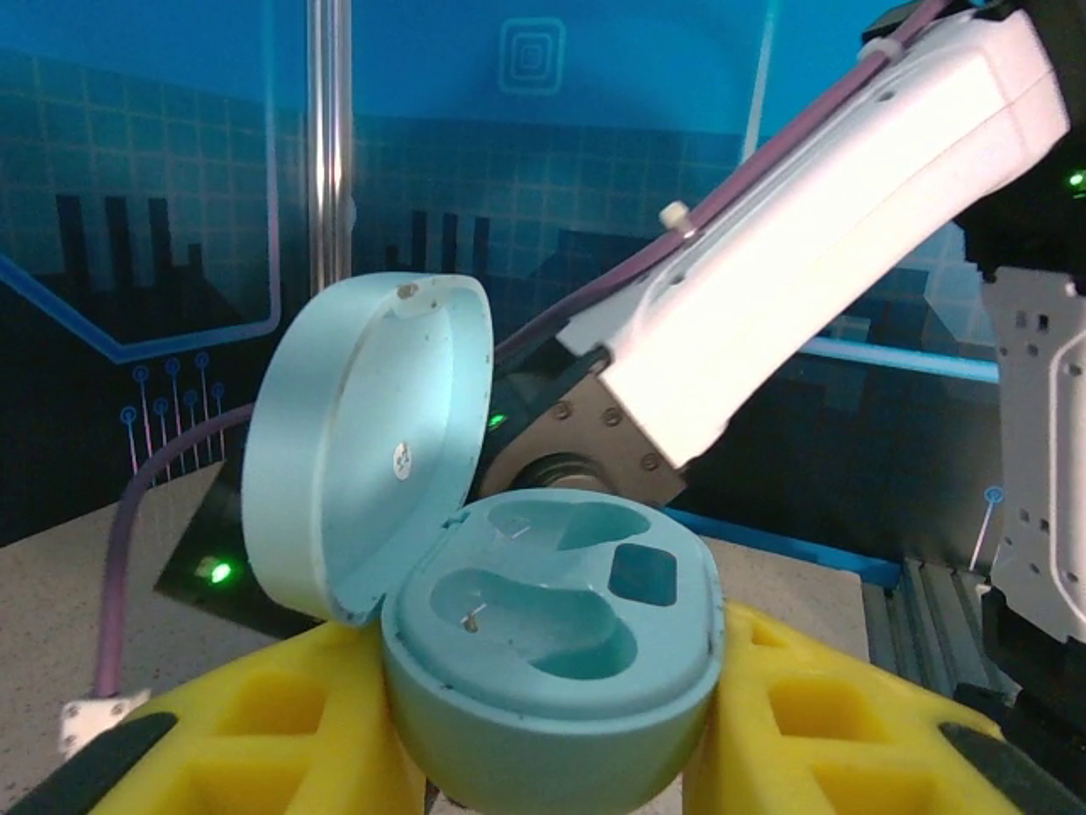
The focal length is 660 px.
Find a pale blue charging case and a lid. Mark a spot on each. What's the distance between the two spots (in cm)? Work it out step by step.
Pale blue charging case: pixel (552, 618), depth ≈ 7.6 cm
Lid: pixel (367, 425), depth ≈ 8.4 cm
Gap across the image ≈ 3.2 cm
Depth gap = 8.4 - 7.6 = 0.8 cm
Straight-line distance = √(gap across the image² + depth gap²) = √(3.2² + 0.8²) = 3.3 cm
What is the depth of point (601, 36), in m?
0.68
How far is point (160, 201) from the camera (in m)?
0.65
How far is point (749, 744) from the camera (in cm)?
6.3
